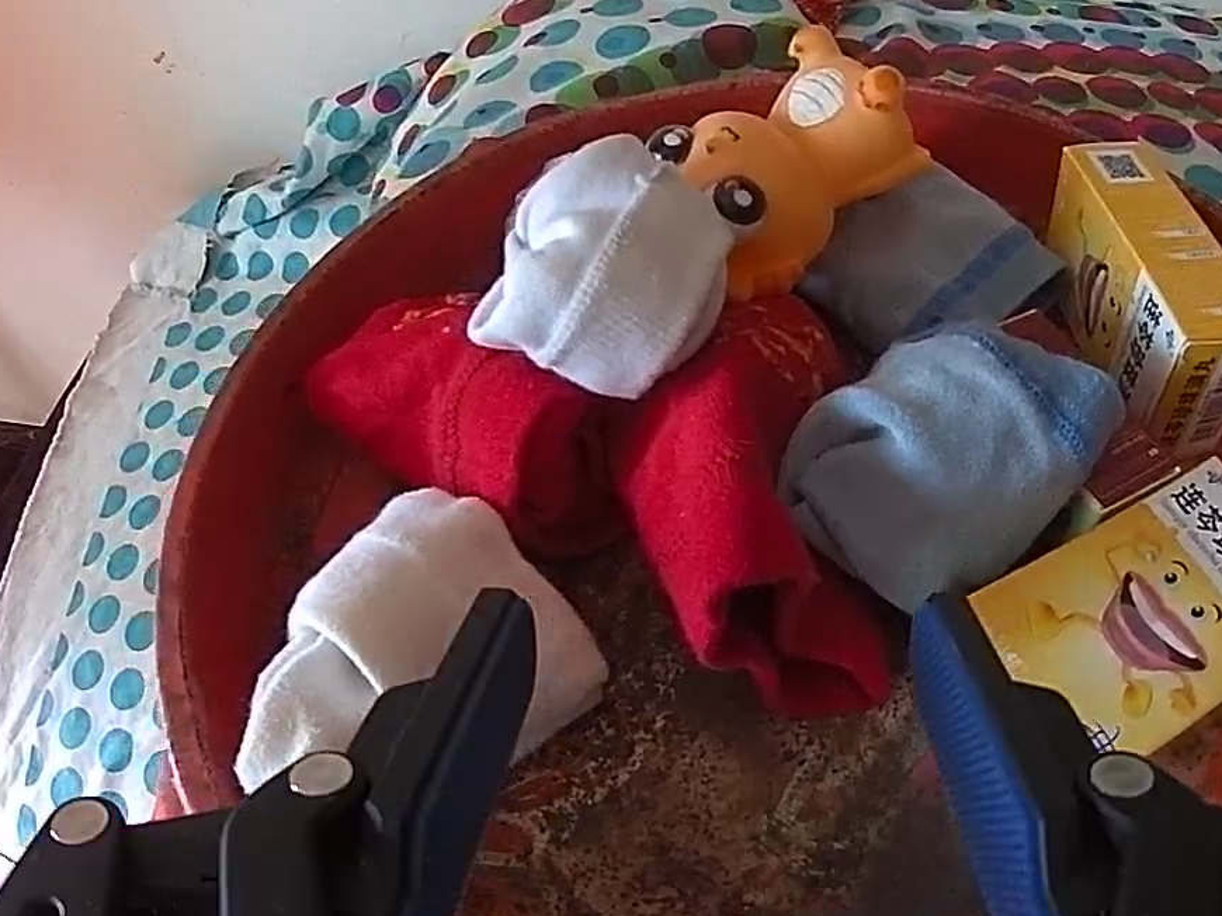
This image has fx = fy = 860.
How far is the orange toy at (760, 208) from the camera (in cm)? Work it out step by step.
Real span ≈ 4.8 cm
Edge pixels: (711, 115), (797, 278)
Apparent span = √((797 − 711)² + (278 − 115)²) = 184 px
Distance = focal length × real span ÷ apparent span = 860 × 4.8 ÷ 184 = 22.4 cm
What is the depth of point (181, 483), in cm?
18.9
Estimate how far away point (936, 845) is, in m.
0.159
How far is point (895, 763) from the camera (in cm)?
17.2
